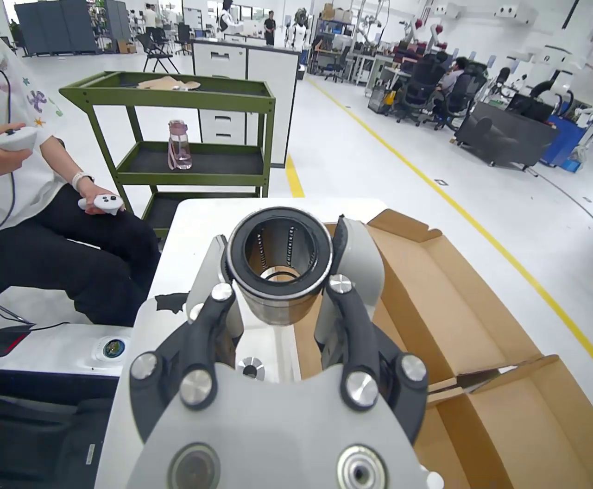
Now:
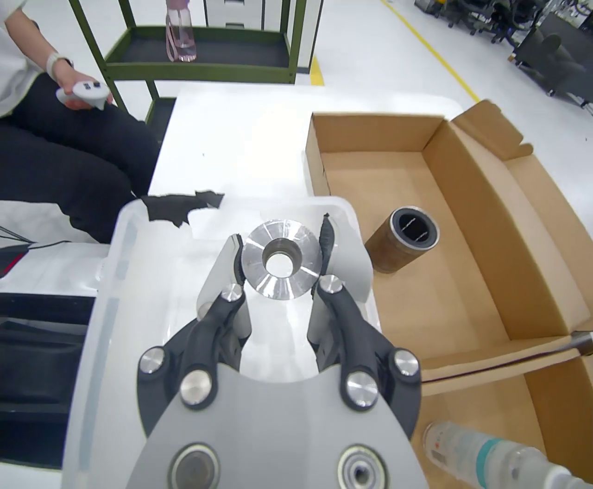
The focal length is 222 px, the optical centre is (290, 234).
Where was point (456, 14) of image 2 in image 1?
[401, 112]
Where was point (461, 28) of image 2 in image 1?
[407, 121]
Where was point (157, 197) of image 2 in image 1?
[163, 295]
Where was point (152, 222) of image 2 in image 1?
[158, 311]
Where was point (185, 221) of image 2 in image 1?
[180, 310]
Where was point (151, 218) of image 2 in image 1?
[158, 309]
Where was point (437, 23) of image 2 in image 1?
[387, 120]
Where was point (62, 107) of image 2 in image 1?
[81, 212]
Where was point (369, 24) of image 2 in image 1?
[332, 126]
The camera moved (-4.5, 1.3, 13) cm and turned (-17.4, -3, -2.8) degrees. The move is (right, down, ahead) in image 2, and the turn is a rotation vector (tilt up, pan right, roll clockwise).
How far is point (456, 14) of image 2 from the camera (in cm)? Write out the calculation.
Match in image 1: (401, 112)
Lens distortion: too large to triangulate
Estimated depth ≈ 241.0 cm
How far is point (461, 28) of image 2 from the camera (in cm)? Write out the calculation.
Match in image 1: (407, 121)
Lens distortion: too large to triangulate
Estimated depth ≈ 246.2 cm
